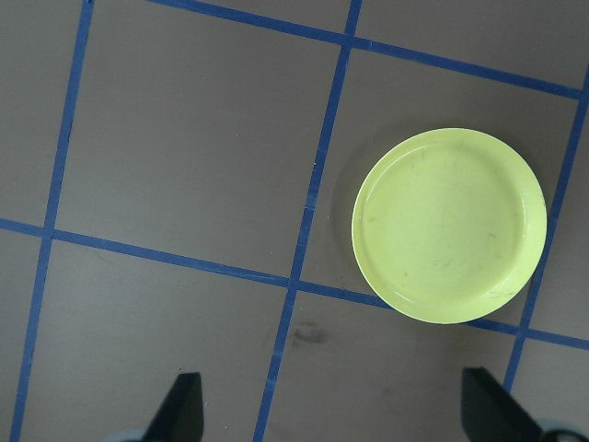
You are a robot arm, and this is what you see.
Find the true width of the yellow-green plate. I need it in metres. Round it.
The yellow-green plate: about 0.18 metres.
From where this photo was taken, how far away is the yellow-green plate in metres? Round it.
About 0.41 metres.
